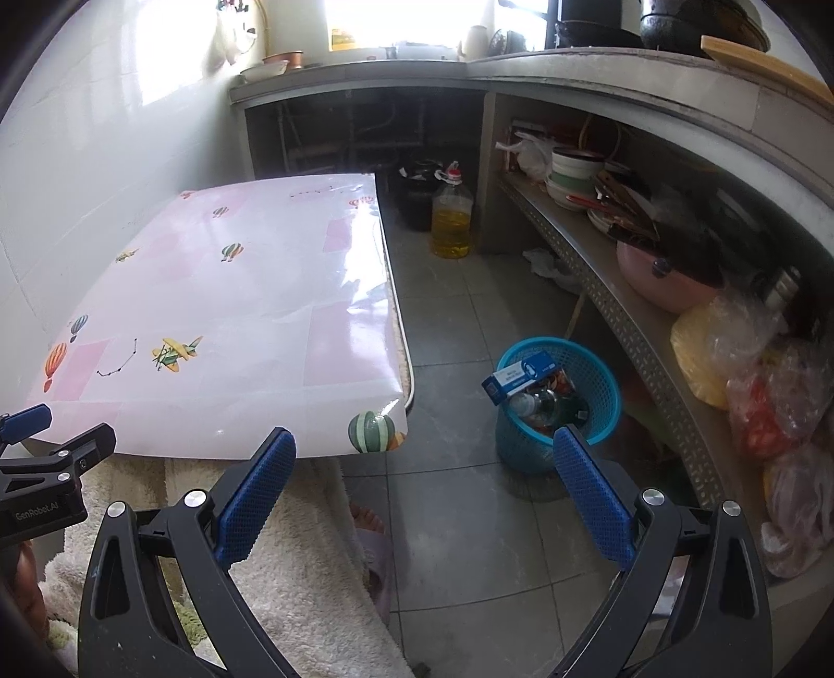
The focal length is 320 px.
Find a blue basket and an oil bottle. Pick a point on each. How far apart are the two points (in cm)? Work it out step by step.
Blue basket: at (525, 450), depth ≈ 53.5 cm
Oil bottle: at (453, 201), depth ≈ 105.4 cm
Gap across the image ≈ 69.6 cm
Depth gap = 105.4 - 53.5 = 51.9 cm
Distance = √(gap across the image² + depth gap²) = √(69.6² + 51.9²) = 86.8 cm
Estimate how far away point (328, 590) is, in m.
0.165
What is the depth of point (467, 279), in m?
1.078
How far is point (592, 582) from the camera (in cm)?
43.8
